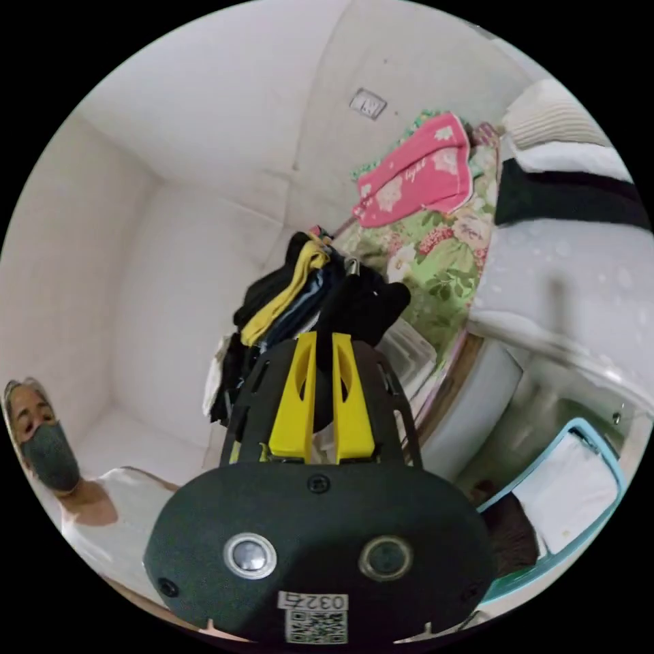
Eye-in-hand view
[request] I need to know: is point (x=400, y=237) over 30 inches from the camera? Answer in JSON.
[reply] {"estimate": false}
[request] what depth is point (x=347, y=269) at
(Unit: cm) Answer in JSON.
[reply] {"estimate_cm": 37.3}
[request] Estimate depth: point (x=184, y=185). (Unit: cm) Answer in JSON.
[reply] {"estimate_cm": 104.8}
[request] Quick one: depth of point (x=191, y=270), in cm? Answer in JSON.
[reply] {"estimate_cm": 128.9}
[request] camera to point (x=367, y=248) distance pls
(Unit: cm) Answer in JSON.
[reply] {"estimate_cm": 59.7}
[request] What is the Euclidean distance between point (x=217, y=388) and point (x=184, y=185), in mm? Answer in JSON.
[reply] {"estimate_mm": 1727}
